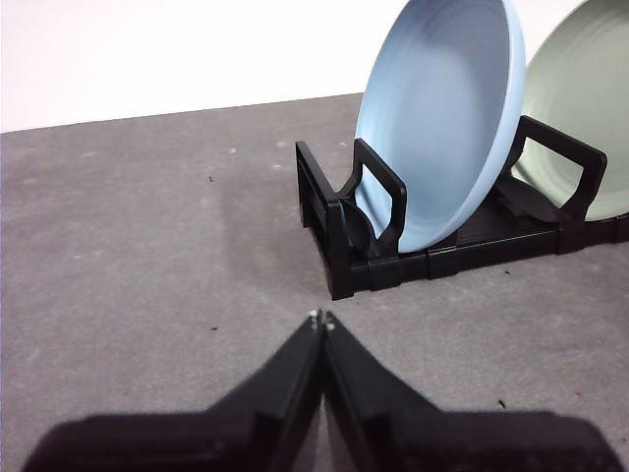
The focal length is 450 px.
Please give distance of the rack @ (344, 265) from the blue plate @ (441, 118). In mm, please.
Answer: Around 133 millimetres.
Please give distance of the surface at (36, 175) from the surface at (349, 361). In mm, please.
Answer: Around 567 millimetres.
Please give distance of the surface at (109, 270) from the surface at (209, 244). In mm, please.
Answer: Around 81 millimetres.
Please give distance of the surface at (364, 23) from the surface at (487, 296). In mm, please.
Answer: Around 569 millimetres.
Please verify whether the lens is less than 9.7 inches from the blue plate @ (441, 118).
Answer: no
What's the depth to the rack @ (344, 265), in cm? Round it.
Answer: Looks like 31 centimetres.
